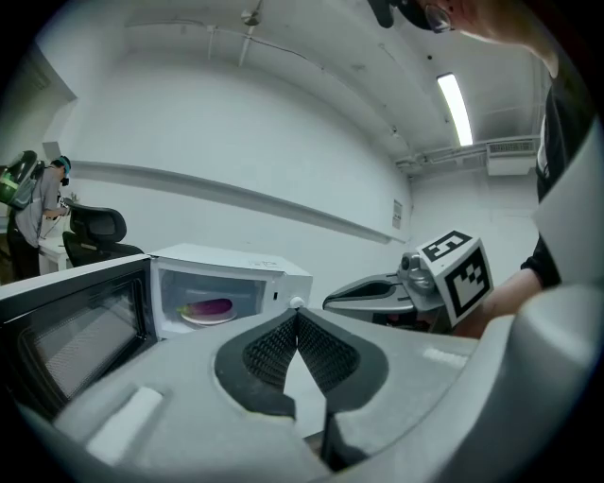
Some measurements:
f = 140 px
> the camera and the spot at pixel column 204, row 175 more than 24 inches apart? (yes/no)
Yes
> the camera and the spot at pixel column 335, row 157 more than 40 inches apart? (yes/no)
Yes
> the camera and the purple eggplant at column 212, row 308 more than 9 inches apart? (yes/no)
Yes
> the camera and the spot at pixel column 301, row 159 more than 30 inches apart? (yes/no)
Yes
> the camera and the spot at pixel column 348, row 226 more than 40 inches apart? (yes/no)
Yes
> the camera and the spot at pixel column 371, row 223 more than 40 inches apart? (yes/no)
Yes
